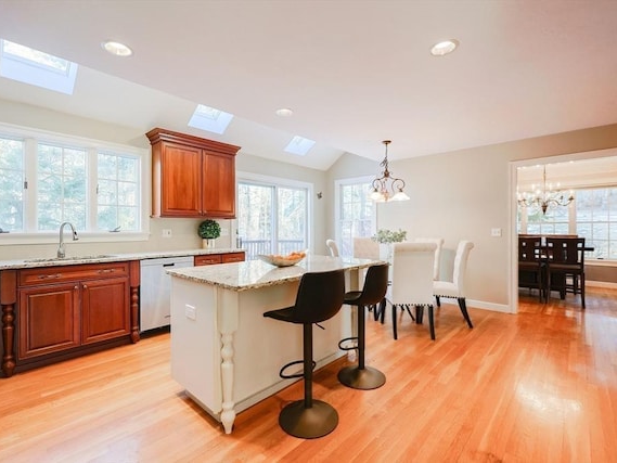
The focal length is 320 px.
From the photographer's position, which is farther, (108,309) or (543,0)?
(108,309)

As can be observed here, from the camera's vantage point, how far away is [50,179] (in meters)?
3.36

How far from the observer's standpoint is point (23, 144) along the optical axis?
318cm

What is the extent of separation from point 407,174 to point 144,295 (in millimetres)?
4386

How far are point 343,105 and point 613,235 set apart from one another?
21.0 ft

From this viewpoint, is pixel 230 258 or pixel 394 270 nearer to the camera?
pixel 394 270

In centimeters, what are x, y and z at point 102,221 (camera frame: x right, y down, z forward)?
(-243, -11, 372)

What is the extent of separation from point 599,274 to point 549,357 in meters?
4.72

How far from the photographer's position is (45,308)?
108 inches

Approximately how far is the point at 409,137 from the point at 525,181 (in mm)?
4182

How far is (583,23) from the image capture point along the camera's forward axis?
185 centimetres

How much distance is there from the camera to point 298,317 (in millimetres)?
1842

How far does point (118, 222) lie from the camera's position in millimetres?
3853

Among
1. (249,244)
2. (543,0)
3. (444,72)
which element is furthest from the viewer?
(249,244)

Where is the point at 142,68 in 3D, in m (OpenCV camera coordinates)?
(-1.23, -1.21, 2.34)

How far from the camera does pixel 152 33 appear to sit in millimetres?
1914

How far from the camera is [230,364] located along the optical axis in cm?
186

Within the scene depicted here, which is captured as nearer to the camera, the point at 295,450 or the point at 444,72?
the point at 295,450

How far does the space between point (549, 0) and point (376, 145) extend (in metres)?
3.01

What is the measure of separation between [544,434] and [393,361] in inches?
46.2

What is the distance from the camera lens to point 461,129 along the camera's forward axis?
3.87 m

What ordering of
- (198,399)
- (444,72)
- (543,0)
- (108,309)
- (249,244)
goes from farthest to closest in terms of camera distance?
(249,244) → (108,309) → (444,72) → (198,399) → (543,0)

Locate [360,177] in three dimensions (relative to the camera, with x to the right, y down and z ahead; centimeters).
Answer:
(105, -109, 636)
